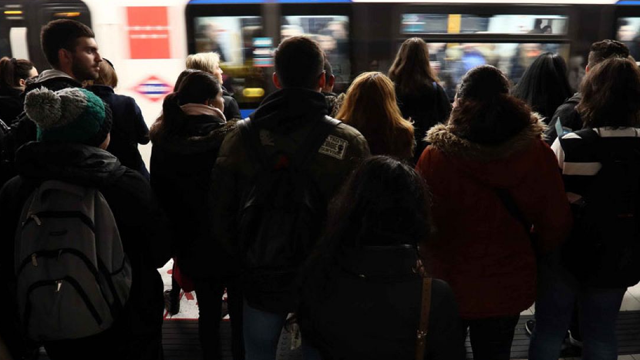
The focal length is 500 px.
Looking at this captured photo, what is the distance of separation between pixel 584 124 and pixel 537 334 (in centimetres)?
105

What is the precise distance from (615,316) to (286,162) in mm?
1701

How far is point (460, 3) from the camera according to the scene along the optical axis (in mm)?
4973

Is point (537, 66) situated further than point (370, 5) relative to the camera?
No

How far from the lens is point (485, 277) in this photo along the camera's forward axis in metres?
2.07

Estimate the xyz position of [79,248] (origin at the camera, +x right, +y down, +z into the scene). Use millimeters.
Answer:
(-823, 234, 1801)

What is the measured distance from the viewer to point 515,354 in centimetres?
306

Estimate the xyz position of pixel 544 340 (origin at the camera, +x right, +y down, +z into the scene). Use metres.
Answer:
(1.09, 0.78, 2.37)

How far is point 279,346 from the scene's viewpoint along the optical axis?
10.6 ft

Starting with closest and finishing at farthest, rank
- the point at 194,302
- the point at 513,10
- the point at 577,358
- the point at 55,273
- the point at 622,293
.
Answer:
the point at 55,273
the point at 622,293
the point at 577,358
the point at 194,302
the point at 513,10

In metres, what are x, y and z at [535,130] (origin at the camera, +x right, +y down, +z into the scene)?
(0.87, -0.20, 1.95)

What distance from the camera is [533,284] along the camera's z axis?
2.13m

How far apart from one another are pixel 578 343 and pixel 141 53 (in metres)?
4.59

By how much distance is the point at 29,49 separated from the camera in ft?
16.8

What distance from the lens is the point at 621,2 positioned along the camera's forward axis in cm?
495

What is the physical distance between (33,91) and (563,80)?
2.83m

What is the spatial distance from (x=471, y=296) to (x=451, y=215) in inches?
14.1

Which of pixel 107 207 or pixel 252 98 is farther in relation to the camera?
pixel 252 98

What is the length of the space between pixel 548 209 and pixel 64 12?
16.1ft

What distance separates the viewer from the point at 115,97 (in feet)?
8.97

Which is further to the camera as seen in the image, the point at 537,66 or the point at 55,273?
the point at 537,66

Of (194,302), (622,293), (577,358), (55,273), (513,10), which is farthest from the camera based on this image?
(513,10)

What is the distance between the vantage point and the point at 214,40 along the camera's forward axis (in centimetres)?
511
